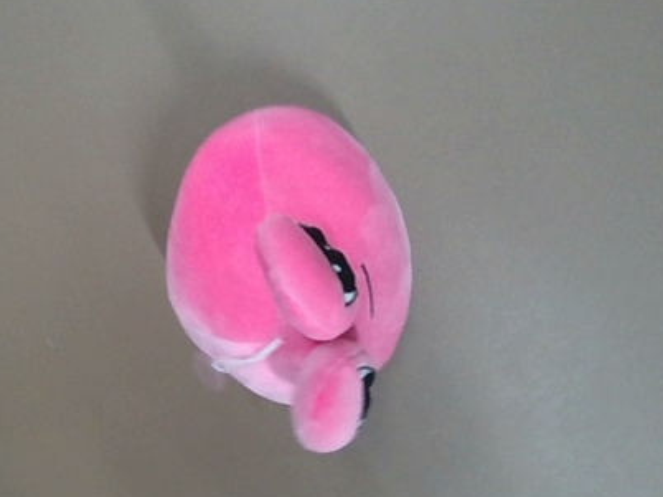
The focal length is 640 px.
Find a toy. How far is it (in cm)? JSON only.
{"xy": [284, 283], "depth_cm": 27.6}
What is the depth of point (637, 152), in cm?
41.1
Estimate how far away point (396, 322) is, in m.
0.383
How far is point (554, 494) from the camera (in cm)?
50.4
